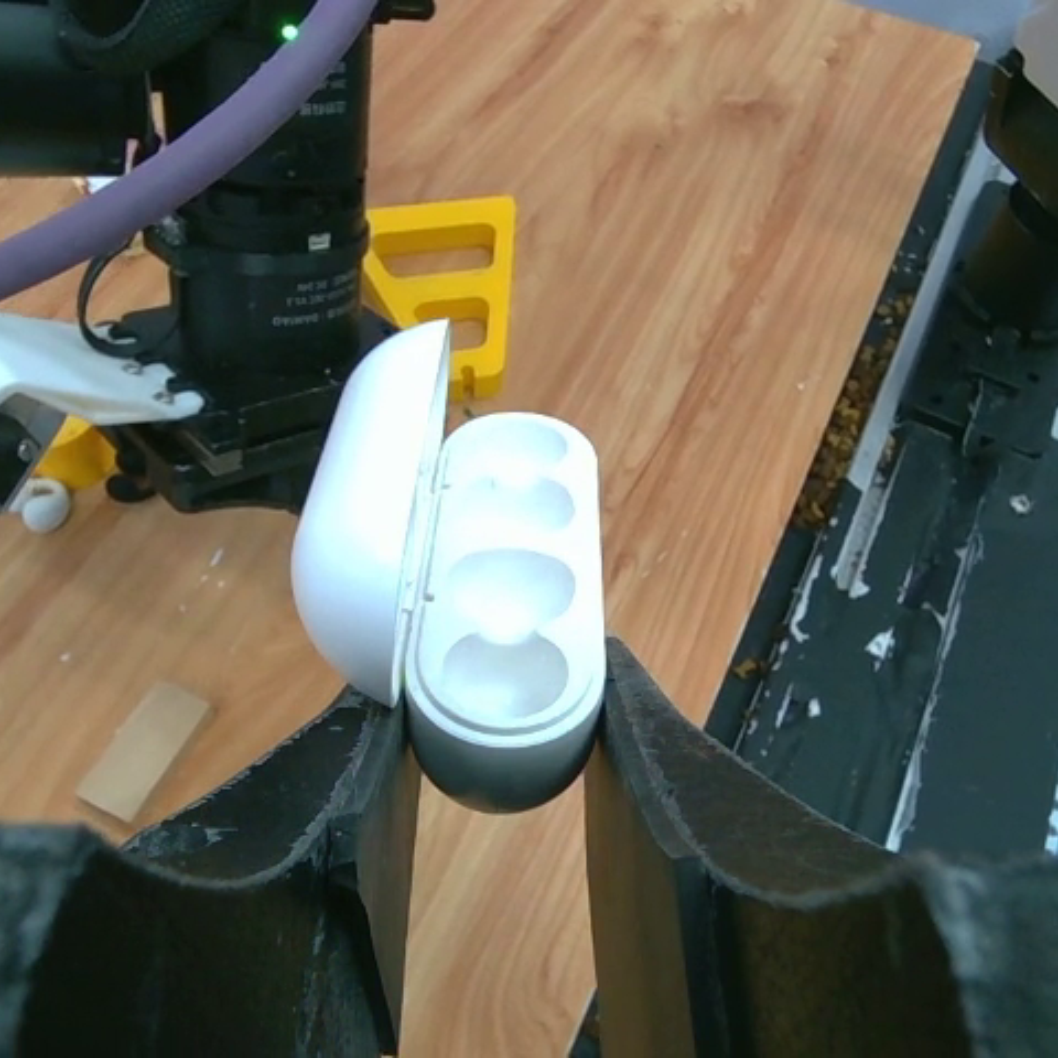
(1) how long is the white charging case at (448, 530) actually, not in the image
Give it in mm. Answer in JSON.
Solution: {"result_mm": 63}
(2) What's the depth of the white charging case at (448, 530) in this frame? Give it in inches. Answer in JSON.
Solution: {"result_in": 5}
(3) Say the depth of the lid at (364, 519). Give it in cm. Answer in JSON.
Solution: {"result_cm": 11}
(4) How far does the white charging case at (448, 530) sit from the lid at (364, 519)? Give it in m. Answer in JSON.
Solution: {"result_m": 0.02}
